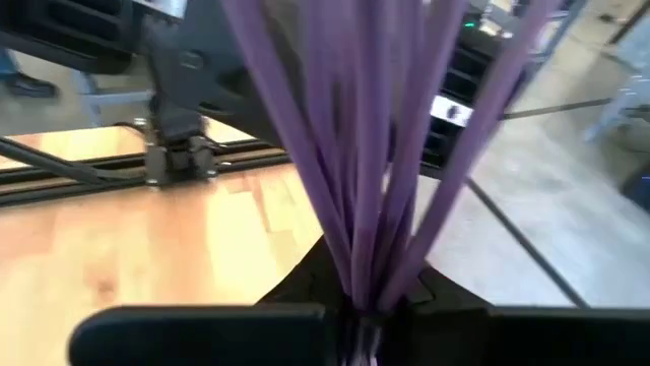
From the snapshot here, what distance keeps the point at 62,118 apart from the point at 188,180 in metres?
1.851

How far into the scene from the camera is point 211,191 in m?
0.655

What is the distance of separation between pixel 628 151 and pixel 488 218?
5.638 ft

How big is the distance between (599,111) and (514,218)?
79.31 inches

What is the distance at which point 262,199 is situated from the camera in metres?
0.659

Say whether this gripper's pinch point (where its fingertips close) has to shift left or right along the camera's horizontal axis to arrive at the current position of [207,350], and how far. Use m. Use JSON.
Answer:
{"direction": "left", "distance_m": 0.023}

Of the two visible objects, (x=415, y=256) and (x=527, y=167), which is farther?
(x=527, y=167)

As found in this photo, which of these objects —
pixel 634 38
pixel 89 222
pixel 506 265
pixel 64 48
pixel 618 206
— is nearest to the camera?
pixel 64 48

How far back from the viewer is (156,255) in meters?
0.545

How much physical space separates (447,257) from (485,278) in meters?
0.202

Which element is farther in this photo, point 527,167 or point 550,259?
point 527,167

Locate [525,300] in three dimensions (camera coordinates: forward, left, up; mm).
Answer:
(1569, -971, -569)

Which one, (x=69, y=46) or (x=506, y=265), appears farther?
(x=506, y=265)

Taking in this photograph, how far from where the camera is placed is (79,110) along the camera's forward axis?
2.002 m

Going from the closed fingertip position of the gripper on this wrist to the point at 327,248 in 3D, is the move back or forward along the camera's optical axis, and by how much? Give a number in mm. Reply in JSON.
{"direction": "back", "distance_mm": 26}

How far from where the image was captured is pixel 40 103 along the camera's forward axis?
6.529 ft

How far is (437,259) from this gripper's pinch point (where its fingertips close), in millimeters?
1684

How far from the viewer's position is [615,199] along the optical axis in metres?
2.195

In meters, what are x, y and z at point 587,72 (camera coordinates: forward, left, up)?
(3.630, -2.940, 1.214)

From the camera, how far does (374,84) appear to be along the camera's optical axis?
0.215 ft

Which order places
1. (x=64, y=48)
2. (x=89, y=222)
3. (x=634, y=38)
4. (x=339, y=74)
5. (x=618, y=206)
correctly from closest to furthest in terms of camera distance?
(x=339, y=74) < (x=64, y=48) < (x=89, y=222) < (x=618, y=206) < (x=634, y=38)

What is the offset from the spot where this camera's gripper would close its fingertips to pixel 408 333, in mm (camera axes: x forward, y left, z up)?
(-46, -6, -11)

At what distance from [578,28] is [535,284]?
4.933 meters

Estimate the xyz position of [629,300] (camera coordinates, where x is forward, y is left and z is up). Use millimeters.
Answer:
(1665, -1557, -604)

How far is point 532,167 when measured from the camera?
90.62 inches

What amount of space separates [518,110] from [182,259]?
3.094 metres

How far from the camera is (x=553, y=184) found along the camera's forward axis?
2.203 metres
